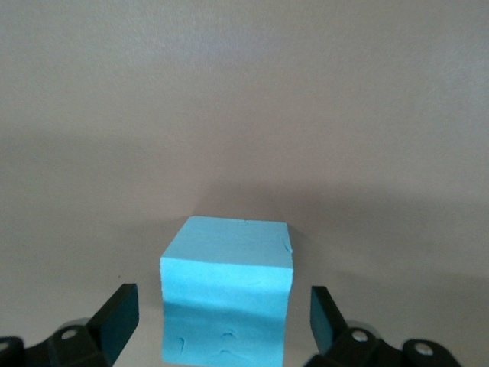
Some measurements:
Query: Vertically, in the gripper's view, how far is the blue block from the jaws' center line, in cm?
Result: Up by 2.6 cm.
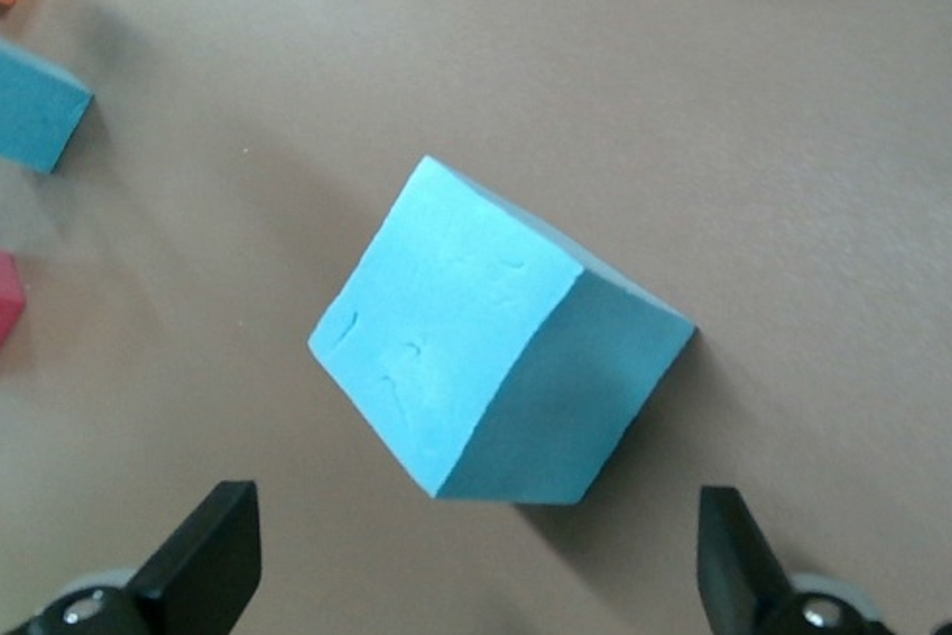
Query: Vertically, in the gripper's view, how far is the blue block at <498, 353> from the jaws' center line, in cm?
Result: Up by 3.2 cm.
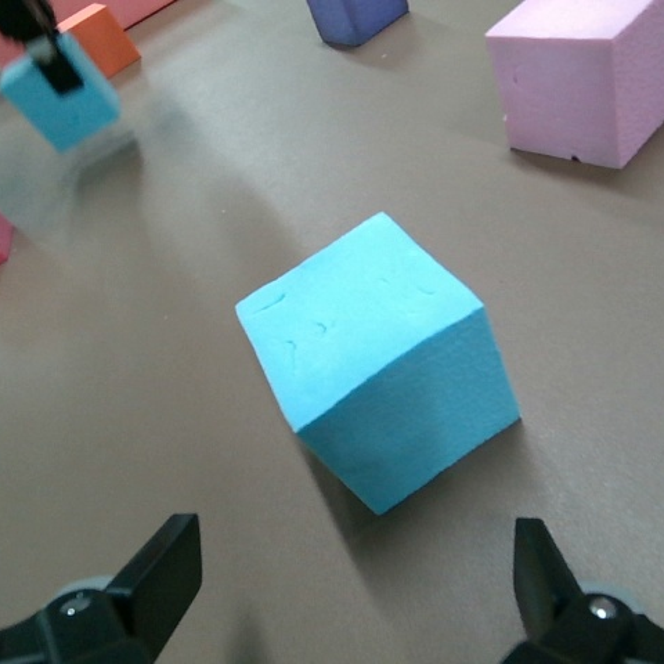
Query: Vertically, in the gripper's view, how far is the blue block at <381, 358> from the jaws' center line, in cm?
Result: Up by 5.5 cm.
